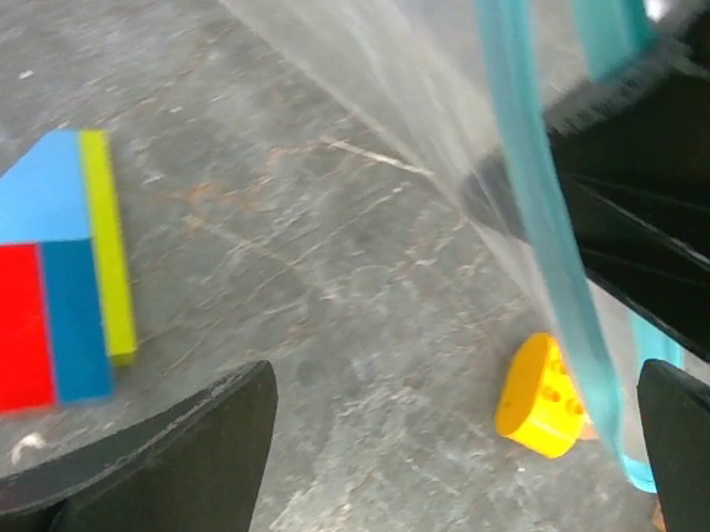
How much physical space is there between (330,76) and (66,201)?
0.16 meters

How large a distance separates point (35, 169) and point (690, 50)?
0.847 feet

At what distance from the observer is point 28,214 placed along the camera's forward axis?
0.887ft

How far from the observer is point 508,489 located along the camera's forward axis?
0.34m

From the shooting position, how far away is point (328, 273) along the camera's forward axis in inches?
13.37

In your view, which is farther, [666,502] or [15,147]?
[15,147]

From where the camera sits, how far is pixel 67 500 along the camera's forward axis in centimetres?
7.9

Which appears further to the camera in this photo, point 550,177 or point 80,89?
point 80,89

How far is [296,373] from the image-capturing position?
31.7 centimetres

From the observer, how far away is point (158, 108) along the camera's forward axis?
0.34m

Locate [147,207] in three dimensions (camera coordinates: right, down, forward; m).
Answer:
(-0.095, -0.027, 0.319)

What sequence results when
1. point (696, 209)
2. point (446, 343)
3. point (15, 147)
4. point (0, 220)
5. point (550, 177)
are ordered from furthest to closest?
point (446, 343) → point (15, 147) → point (0, 220) → point (550, 177) → point (696, 209)

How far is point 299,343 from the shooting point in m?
0.32

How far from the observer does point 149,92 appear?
1.105 ft

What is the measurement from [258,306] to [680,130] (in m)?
0.25

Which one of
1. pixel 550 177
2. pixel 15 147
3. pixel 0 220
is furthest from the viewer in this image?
pixel 15 147

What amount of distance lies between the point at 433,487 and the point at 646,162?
0.25 metres

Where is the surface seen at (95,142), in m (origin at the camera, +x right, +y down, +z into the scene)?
(-0.106, -0.051, 0.288)

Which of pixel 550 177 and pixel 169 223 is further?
pixel 169 223

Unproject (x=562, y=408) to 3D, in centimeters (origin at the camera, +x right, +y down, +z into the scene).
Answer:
(11.0, 7.6, 31.9)

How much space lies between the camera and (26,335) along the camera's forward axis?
25.7 cm

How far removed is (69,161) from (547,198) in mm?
219

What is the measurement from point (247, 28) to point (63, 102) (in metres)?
0.10
